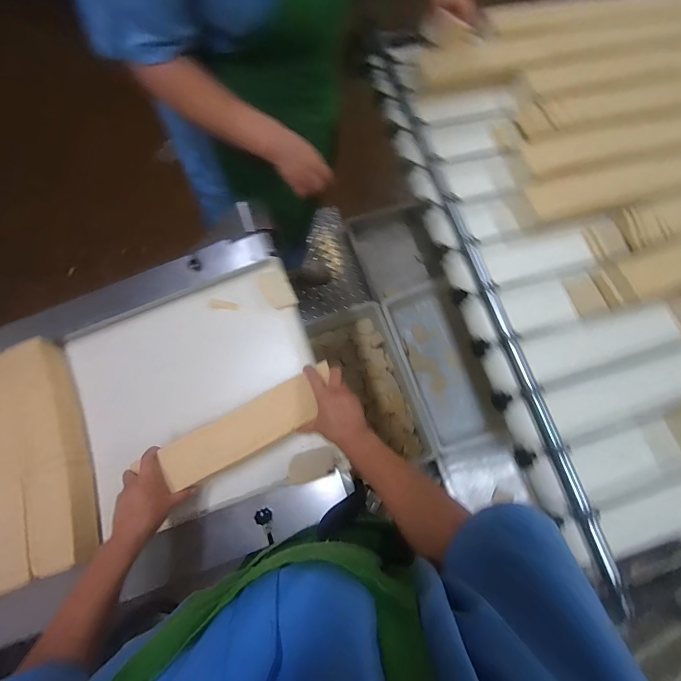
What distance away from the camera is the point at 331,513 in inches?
19.50

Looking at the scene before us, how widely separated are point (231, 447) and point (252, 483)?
9.8 centimetres

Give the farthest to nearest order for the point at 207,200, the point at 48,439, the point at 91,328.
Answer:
the point at 207,200 > the point at 91,328 > the point at 48,439

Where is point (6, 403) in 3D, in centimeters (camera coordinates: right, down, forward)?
(-59.8, 11.3, 62.4)

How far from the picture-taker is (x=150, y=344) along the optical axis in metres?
0.660

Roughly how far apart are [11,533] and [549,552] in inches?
29.88

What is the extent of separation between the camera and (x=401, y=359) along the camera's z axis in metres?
1.453

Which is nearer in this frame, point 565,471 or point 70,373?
point 565,471

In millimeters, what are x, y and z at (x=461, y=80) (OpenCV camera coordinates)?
(268, -573, 769)

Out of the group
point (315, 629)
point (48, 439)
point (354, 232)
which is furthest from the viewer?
point (354, 232)

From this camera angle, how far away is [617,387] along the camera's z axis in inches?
23.10

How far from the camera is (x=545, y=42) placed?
764 millimetres

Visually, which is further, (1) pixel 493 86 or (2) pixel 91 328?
(1) pixel 493 86

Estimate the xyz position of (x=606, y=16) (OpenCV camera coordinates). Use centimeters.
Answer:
(60.3, -73.4, 79.0)

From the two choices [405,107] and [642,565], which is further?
[405,107]

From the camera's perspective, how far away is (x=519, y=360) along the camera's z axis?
57.4 cm

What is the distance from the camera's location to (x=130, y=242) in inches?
73.58

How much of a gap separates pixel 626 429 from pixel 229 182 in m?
0.911

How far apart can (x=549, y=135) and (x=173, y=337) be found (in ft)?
2.794

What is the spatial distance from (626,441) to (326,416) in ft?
1.590

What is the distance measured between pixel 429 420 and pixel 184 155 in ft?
3.829

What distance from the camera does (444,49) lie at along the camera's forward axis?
2.532 feet

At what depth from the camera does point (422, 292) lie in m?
1.539
